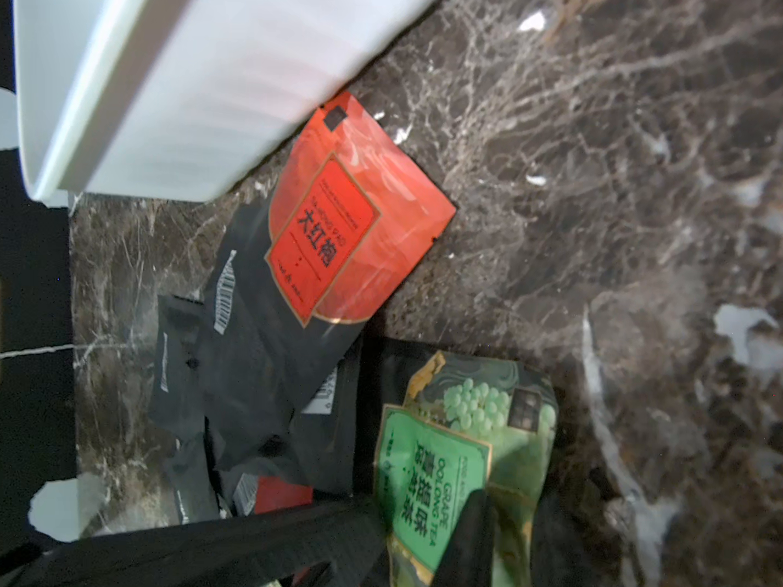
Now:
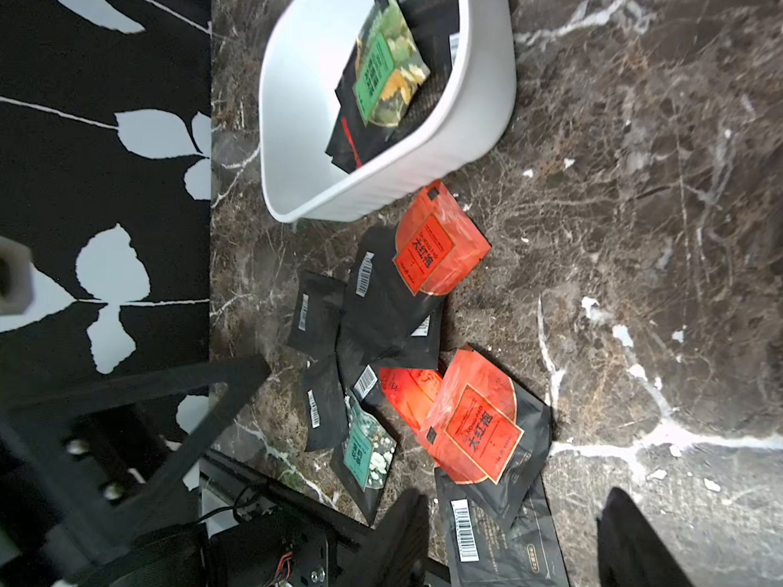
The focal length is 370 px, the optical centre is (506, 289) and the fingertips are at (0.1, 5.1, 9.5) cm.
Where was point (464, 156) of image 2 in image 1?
[374, 5]
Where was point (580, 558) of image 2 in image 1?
out of view
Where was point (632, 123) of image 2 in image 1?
out of view
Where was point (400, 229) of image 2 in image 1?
[277, 197]
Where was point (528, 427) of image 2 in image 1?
out of view
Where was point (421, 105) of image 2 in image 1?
out of view
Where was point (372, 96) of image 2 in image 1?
out of view
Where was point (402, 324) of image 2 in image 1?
[284, 389]
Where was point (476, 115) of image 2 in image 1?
out of view
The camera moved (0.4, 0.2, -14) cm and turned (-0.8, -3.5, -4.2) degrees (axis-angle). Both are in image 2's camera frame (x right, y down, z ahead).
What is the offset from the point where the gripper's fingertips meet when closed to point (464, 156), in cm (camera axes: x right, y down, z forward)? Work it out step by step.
Same point in image 1: (374, 5)
Lens distortion: small
Corrected for the turn = (374, 5) rotated by (0.8, 3.5, 4.2) degrees = (419, -6)
Disparity in y = -6 − 156 = -162 px
Pixels from centre = -6 − 289 = -295 px
Depth = (focal length × move down − pixels from centre × move ahead) ÷ disparity = (370 × 0.2 − (-295) × (-14)) ÷ (-162) = (74 − 4130) ÷ (-162) = -4056 ÷ (-162) = 25.0 cm
Right of the camera ≈ -2.9 cm
Down from the camera ≈ -8.4 cm
Offset = (right, down, depth) − fingertips = (-2.9, -8.4, 25.0) − (0.1, 5.1, 9.5) = (-3.0, -13.5, 15.5) cm
Would the fingertips close on that exact spot? no
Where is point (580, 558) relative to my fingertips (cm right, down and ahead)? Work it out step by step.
Same point in image 1: out of view, so can't triangulate
Depth by eye ≈ 21.2 cm
Right of the camera ≈ 4.2 cm
Down from the camera ≈ 14.4 cm
Offset = (right, down, depth) − fingertips = (4.2, 14.4, 21.2) − (0.1, 5.1, 9.5) = (4.1, 9.3, 11.7) cm
Would the fingertips close on that exact spot? no
